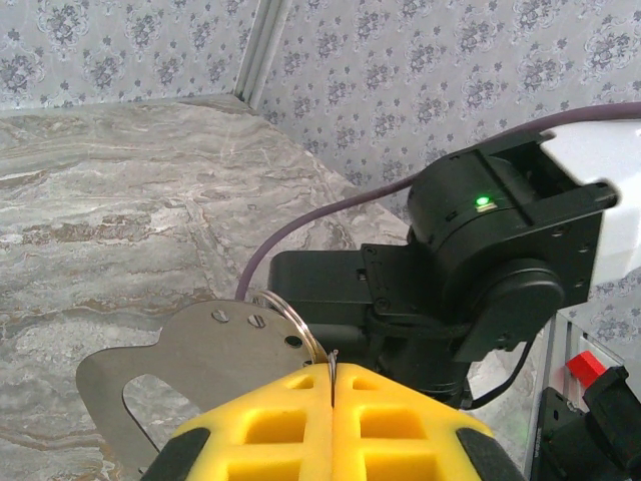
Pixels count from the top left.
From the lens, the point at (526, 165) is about 18.0 centimeters away.
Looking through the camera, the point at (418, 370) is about 19.8 centimeters away.
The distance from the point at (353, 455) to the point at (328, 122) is 78.7 centimeters.
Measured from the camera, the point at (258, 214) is 53.7 centimeters away.
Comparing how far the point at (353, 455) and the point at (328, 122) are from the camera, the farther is the point at (328, 122).
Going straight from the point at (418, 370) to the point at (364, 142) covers 62.9 centimeters.
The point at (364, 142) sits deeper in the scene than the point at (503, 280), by 61.9 centimeters.
